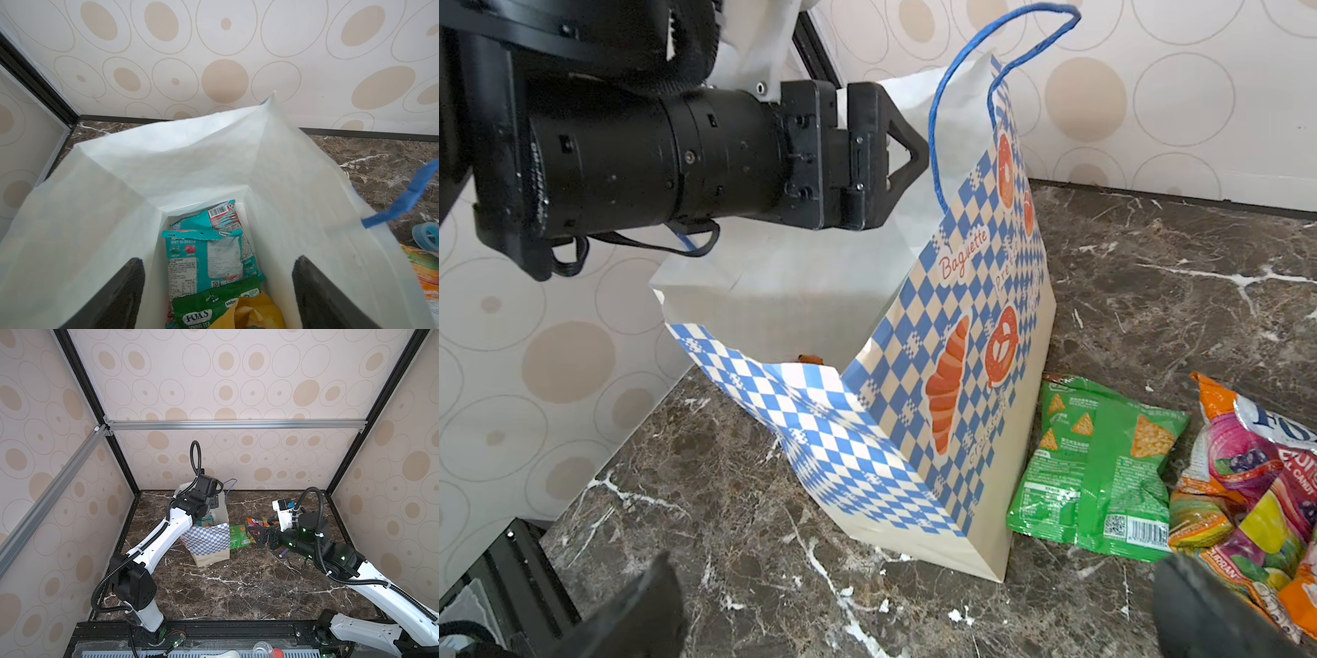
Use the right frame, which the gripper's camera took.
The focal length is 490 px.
Input: What's the remaining forward stroke to the green packet at x=1100, y=471 (cm)? Roughly is fine.
Output: 22 centimeters
Input: how far ahead of the gripper tips is the paper bag at x=905, y=418 along its axis
[cm] Roughly is fine.
Output: 13 centimeters
Input: can u tell if the green packet at x=1100, y=471 is left or right of gripper
Output: right
